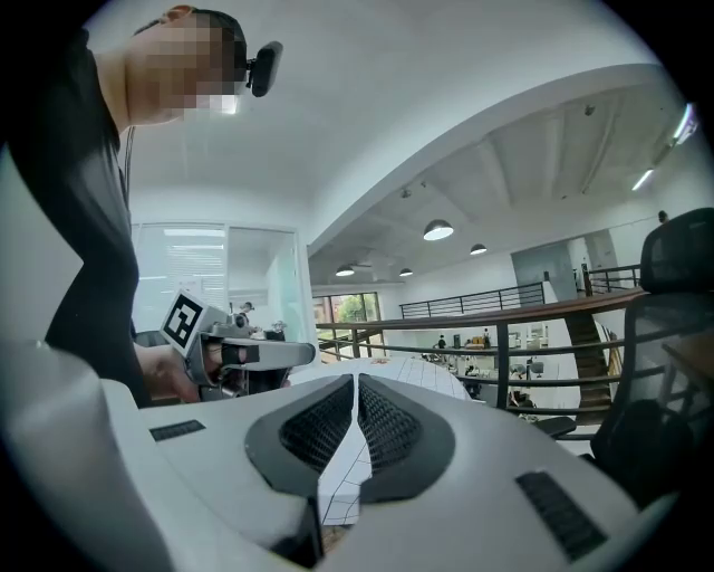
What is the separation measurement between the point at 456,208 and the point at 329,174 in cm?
409.8

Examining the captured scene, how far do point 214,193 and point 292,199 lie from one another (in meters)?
1.120

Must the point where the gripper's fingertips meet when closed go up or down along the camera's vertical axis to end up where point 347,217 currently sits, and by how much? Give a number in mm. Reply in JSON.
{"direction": "up", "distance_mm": 900}

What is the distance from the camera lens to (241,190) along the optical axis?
181.9cm

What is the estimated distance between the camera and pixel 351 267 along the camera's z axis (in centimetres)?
504.5

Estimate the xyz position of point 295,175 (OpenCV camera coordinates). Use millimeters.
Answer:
(-1051, -1920, 2364)

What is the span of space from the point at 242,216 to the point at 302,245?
0.914 meters

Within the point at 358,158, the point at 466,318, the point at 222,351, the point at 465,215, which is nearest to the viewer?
the point at 222,351

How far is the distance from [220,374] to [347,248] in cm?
585.2

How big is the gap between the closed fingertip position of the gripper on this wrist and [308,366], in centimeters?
236.6

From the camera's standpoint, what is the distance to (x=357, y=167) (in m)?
1.531

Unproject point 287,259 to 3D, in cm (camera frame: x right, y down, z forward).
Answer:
(-112.6, -50.6, 251.3)

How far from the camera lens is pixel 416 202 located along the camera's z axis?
12.793 ft

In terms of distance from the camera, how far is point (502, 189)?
10.848 feet

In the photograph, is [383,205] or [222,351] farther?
[383,205]

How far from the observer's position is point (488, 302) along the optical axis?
17.135 feet

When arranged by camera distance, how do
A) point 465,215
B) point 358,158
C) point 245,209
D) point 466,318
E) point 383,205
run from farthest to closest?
point 465,215 > point 383,205 > point 245,209 > point 358,158 > point 466,318

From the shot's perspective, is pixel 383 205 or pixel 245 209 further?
pixel 383 205

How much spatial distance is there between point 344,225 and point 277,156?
5.428ft

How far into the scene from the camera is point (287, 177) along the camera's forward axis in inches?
89.51

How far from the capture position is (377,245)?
5.951 m

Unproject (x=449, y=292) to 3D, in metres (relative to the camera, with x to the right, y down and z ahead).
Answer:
(3.632, 0.016, 6.260)

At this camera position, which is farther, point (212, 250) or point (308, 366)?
point (308, 366)

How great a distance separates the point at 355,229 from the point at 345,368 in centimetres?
437.0

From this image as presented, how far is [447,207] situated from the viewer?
4172 millimetres

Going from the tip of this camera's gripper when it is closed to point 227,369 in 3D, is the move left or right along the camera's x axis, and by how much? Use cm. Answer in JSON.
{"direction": "left", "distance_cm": 15.0}

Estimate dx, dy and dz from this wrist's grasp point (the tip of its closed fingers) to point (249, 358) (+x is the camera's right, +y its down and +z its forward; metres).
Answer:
(-0.115, 0.021, 0.054)
